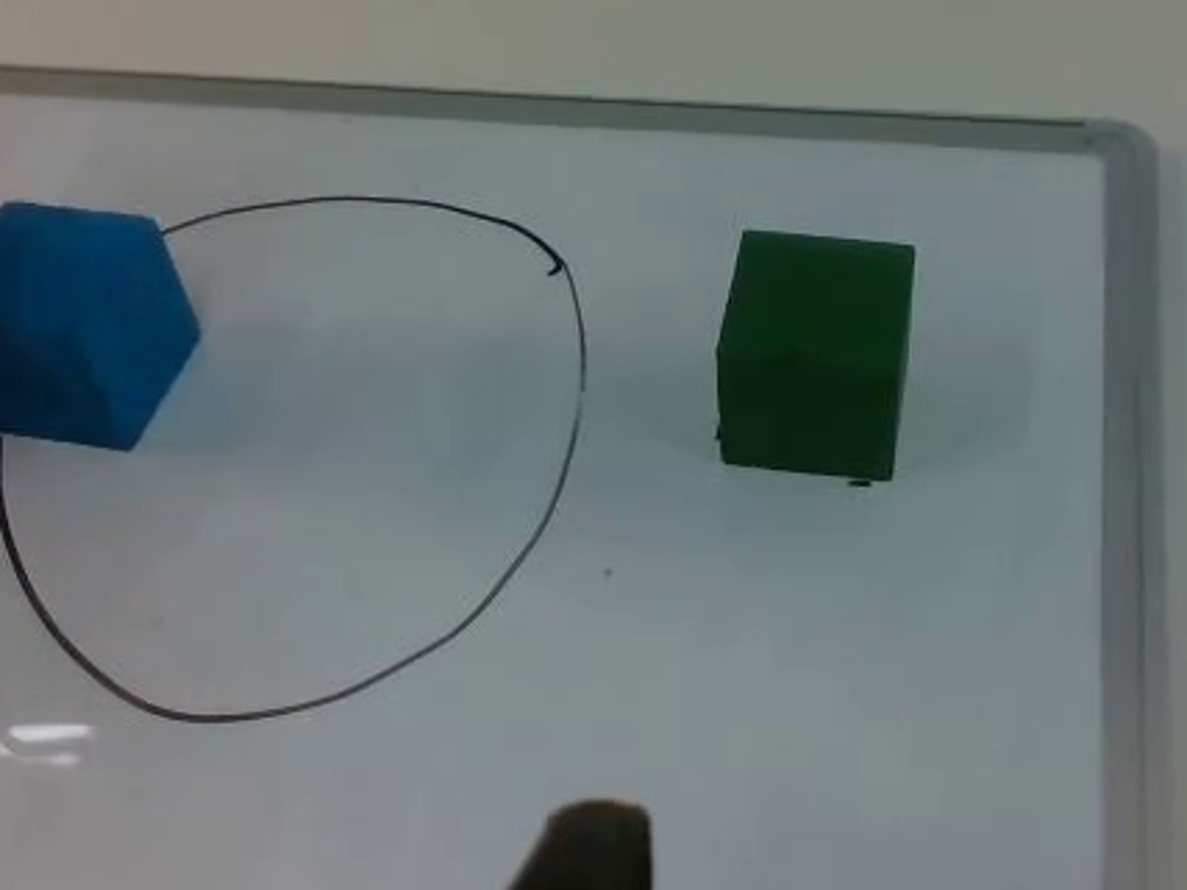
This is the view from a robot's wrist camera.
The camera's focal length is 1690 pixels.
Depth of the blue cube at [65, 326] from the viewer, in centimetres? ~46.2 cm
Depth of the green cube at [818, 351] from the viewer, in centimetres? ~44.5 cm
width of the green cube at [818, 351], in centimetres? ~5.1 cm
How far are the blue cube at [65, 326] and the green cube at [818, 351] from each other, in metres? ~0.204 m
